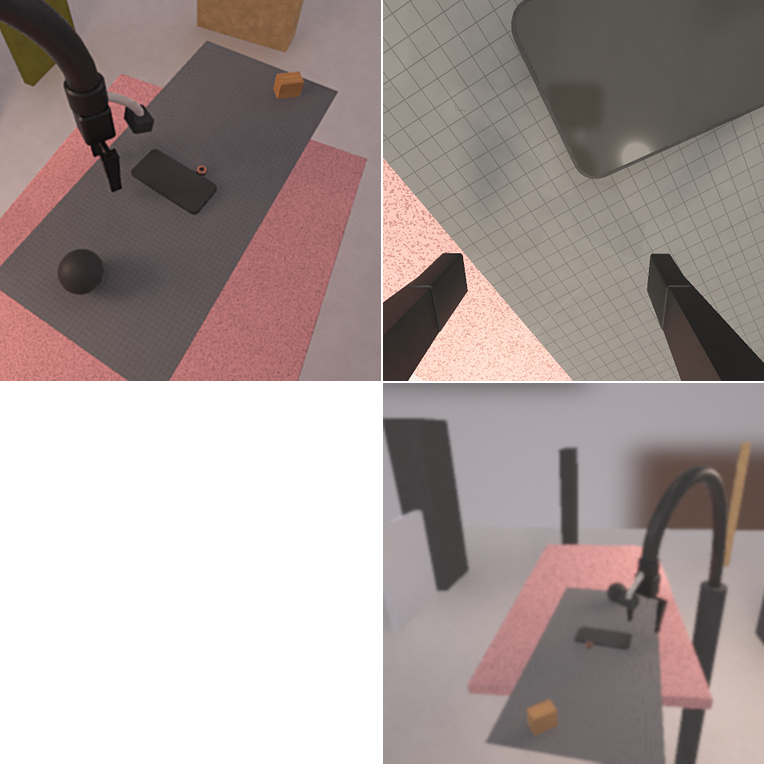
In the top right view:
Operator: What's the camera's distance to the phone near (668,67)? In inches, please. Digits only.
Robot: 3.6
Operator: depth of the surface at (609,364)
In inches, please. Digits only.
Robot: 5.9
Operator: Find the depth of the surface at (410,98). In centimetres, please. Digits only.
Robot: 10.4
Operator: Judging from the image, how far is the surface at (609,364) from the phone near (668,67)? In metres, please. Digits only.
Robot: 0.166
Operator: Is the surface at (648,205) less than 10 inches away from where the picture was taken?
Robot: Yes
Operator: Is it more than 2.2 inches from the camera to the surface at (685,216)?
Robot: Yes
